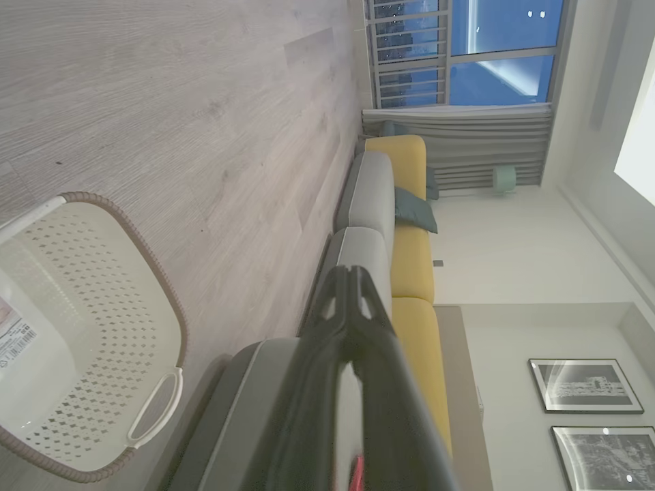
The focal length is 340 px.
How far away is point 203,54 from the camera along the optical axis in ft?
2.85

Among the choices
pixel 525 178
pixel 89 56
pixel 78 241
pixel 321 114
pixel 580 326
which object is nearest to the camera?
pixel 78 241

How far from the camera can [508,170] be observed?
152.51 inches

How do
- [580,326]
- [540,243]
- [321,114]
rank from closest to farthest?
[321,114] → [580,326] → [540,243]

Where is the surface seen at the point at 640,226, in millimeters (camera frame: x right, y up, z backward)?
(2991, 176, -2865)

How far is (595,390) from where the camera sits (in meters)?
2.29

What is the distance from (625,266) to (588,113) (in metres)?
1.90

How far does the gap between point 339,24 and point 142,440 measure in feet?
10.22

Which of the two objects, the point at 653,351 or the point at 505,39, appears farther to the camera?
the point at 505,39

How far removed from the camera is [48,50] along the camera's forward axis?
49.4cm

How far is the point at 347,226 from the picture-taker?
218.0 cm

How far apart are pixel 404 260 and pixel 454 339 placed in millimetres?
704

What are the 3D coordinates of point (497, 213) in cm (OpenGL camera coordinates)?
(199.9, 37.4, -375.7)

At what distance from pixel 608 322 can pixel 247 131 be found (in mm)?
3290

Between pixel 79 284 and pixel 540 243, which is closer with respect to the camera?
pixel 79 284

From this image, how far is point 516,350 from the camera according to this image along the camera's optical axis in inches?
103.05

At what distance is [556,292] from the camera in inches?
105.93

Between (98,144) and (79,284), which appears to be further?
(98,144)

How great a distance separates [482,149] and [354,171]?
6.890 feet

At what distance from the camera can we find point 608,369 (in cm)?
238.9

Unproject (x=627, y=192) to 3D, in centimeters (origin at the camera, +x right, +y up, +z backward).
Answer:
(302.1, 53.2, -302.9)

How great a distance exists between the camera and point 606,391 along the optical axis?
227.1 centimetres

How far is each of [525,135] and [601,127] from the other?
0.80 meters
